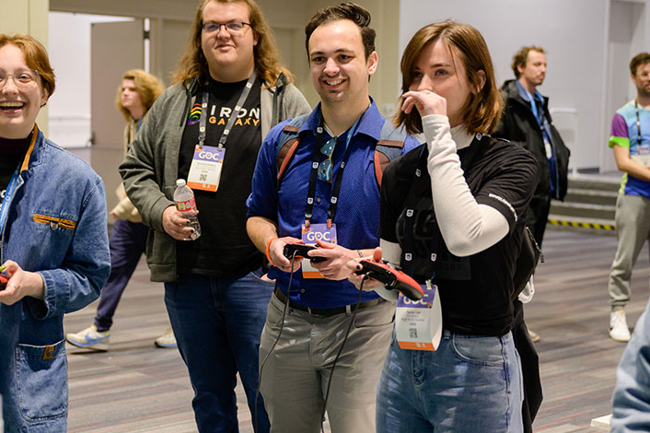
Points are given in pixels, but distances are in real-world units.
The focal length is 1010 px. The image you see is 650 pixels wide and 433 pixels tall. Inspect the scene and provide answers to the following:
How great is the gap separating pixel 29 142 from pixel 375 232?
883mm

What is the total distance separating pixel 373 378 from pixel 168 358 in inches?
127

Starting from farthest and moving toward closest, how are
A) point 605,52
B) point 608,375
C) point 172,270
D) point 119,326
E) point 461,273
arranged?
1. point 605,52
2. point 119,326
3. point 608,375
4. point 172,270
5. point 461,273

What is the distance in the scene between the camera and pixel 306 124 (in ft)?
8.85

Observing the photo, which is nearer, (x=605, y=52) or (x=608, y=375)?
(x=608, y=375)

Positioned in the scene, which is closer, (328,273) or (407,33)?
(328,273)

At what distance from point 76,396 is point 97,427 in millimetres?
512

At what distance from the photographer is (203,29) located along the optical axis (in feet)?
10.3

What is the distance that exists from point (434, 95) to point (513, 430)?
2.25ft

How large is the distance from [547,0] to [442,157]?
39.5ft

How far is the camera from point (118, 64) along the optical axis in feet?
37.6

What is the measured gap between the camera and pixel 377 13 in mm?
11674

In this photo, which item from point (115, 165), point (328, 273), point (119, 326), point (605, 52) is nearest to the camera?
point (328, 273)

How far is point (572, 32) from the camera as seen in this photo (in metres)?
13.8

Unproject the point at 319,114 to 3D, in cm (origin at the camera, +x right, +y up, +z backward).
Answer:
(-1, 27, -269)

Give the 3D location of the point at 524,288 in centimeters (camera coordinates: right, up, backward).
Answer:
(44, -16, -222)

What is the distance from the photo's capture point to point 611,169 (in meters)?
15.1

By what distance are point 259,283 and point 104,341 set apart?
3041 millimetres

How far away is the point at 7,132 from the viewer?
2298mm

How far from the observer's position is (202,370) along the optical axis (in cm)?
314

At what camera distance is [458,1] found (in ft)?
40.3

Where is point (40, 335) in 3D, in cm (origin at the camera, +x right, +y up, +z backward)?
(-65, -27, -228)
